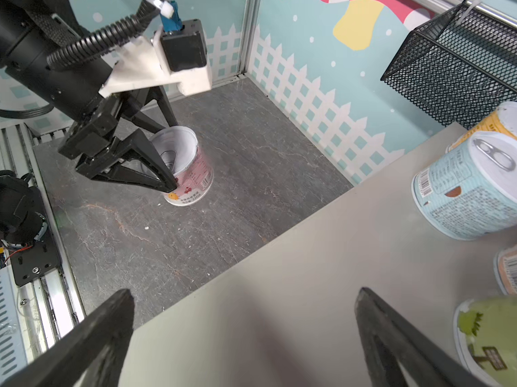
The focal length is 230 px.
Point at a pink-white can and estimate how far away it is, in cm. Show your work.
Location: (189, 168)
Edge pixels: (175, 126), (192, 203)
Span in the image = √((192 - 175)² + (203 - 126)²) = 79 px
Actual span ≈ 9.3 cm
Depth = focal length · actual span / span in the image = 230 · 9.3 / 79 = 27.1 cm
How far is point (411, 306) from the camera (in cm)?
17.4
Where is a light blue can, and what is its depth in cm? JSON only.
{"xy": [487, 185], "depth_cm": 17.4}
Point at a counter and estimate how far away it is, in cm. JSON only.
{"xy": [276, 280], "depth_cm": 16.7}
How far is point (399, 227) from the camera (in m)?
0.21
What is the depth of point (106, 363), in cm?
8.1
